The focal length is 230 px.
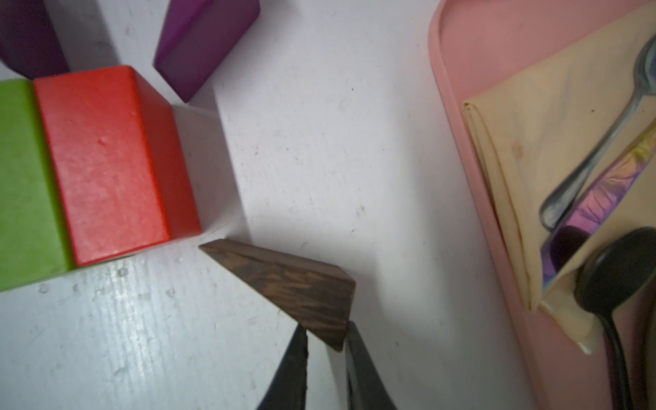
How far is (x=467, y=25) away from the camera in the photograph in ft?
0.446

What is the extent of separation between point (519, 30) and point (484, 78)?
0.041 meters

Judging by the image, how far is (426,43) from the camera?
0.442 feet

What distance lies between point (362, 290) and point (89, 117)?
0.128 meters

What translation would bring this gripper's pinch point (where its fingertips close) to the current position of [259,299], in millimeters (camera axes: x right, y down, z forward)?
(-33, -8, 15)

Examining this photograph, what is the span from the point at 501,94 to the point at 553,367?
0.148m

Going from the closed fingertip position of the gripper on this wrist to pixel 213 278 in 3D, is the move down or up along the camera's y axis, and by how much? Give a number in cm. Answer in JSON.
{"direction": "up", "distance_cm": 1.8}

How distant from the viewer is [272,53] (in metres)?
0.117

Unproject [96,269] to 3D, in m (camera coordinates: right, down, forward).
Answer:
(-0.100, 0.027, 0.099)

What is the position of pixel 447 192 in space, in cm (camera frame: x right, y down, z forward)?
(6.9, -0.5, 13.2)

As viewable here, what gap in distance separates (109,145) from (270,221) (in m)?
0.064

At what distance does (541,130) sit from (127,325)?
0.721ft

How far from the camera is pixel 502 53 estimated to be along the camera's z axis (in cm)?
13.9

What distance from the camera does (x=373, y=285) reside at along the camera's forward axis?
12.1 cm

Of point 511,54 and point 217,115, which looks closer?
point 217,115

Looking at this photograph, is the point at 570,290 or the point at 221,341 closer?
the point at 221,341

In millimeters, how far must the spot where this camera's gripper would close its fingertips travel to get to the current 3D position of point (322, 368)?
32

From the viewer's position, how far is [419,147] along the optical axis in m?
0.130

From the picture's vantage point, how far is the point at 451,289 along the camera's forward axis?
0.423 feet

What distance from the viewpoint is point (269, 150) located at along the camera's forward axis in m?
0.115

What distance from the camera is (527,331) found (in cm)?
12.8

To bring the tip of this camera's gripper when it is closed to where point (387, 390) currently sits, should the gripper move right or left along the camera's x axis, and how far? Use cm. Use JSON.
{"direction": "right", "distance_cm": 3.1}

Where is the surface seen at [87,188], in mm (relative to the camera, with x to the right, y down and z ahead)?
(-79, -4, 76)

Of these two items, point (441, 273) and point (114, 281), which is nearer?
point (114, 281)

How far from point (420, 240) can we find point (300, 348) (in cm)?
8.2
